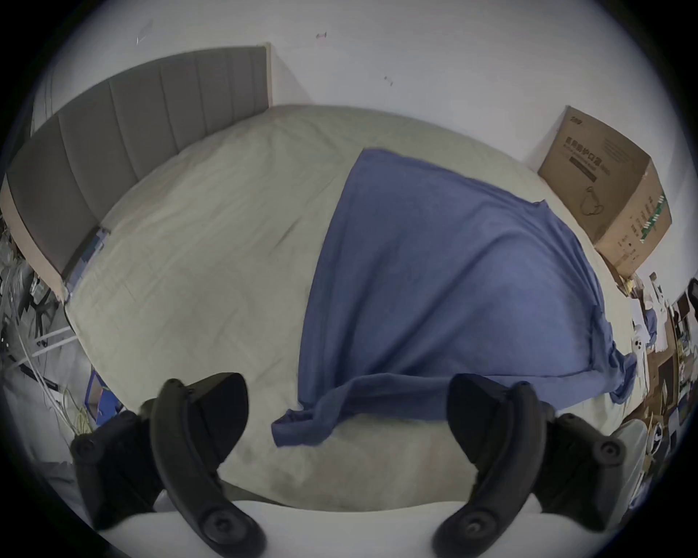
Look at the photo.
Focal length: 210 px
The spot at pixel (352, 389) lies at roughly 13 cm from the camera.
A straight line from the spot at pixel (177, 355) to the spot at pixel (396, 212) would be 30 cm long.
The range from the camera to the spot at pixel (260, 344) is 15 cm.
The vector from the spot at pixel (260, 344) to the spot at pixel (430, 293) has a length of 16 cm.
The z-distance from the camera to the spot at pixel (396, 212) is 27 cm.
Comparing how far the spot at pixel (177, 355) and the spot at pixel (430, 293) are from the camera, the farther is the spot at pixel (430, 293).
